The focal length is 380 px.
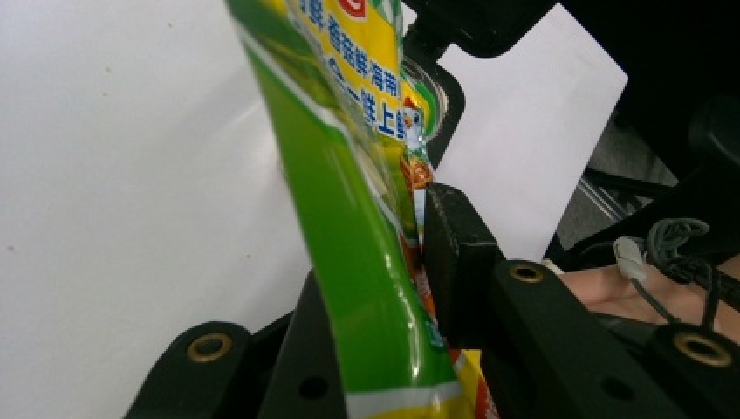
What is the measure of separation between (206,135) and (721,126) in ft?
1.332

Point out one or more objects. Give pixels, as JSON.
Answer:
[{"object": "film", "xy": [367, 262]}]

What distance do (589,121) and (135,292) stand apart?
40.4 cm

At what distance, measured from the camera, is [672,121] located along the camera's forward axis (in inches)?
46.41

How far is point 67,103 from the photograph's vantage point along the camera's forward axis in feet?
0.673

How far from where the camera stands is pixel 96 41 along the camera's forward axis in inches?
8.65

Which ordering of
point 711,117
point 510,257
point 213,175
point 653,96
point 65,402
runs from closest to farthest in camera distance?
point 65,402
point 213,175
point 510,257
point 711,117
point 653,96

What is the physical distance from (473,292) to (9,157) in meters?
0.234

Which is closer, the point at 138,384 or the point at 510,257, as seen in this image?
the point at 138,384

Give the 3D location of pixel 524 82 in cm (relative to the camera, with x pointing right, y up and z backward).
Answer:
(14.4, 11.9, -35.2)

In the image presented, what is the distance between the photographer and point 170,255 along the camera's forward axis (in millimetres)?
204

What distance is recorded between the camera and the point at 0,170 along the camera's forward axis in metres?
0.186

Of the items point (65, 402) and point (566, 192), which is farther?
point (566, 192)

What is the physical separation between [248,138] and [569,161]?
0.927 ft

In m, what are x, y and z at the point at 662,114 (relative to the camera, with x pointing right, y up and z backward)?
(0.923, 0.302, -1.187)

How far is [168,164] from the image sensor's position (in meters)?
0.216

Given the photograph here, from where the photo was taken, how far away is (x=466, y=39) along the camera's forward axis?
199 millimetres

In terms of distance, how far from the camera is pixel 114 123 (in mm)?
211
